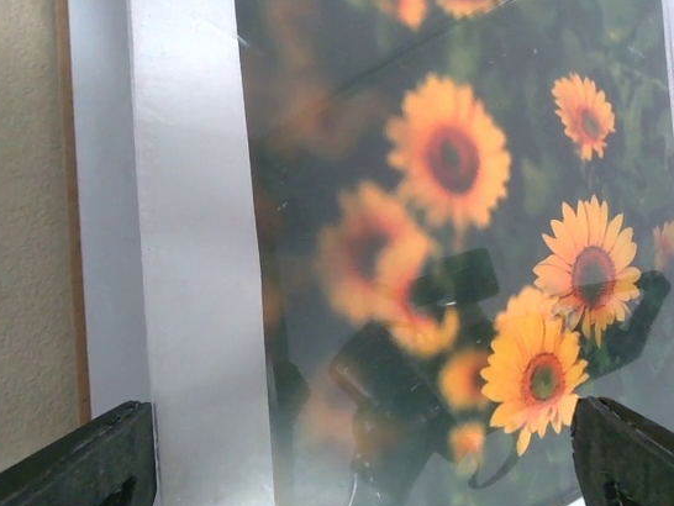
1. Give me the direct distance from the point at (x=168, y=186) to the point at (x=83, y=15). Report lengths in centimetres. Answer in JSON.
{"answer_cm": 4.6}
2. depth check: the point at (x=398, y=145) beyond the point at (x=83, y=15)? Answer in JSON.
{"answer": true}
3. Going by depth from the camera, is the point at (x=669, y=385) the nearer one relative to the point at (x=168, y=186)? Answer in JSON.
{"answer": false}
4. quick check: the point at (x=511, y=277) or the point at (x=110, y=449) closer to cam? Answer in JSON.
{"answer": "point at (x=110, y=449)"}
